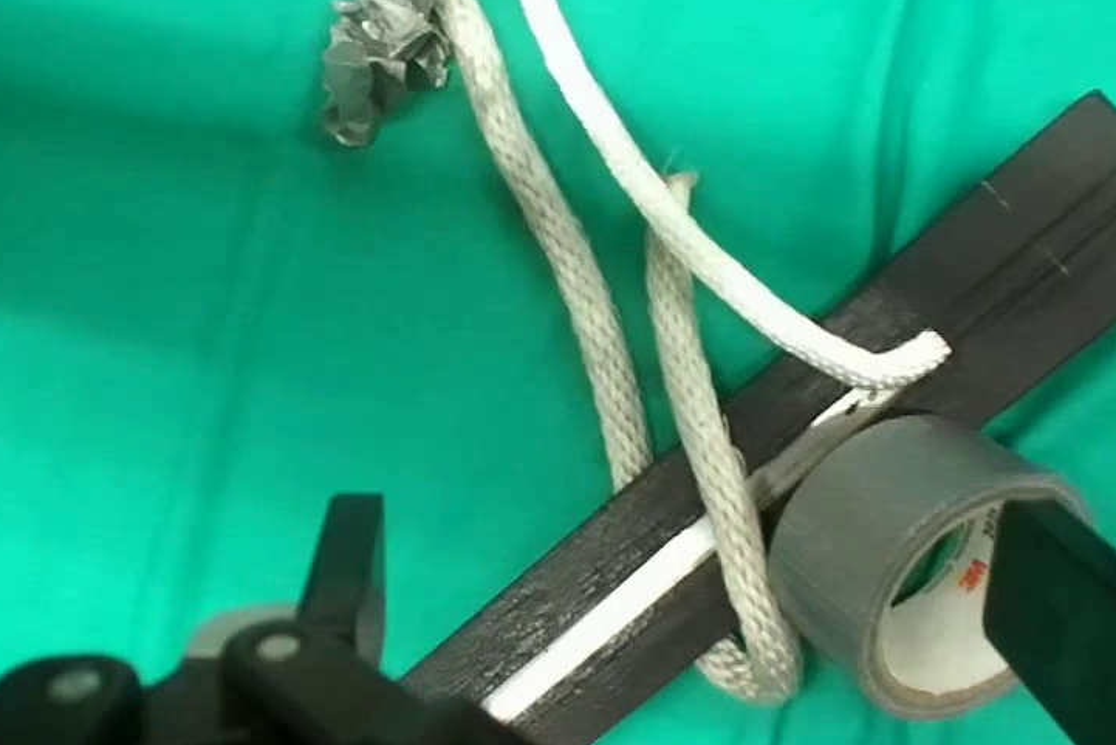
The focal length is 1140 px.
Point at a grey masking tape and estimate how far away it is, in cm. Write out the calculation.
Location: (889, 528)
Edge pixels: (860, 687), (969, 430)
Apparent size = sqrt((969 - 860)^2 + (687 - 430)^2) = 279 px
Real size ≈ 9.5 cm
Depth = focal length * real size / apparent size = 1140 * 9.5 / 279 = 38.8 cm
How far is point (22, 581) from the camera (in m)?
0.509
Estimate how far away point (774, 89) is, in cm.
45.0
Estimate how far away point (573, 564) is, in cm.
44.3
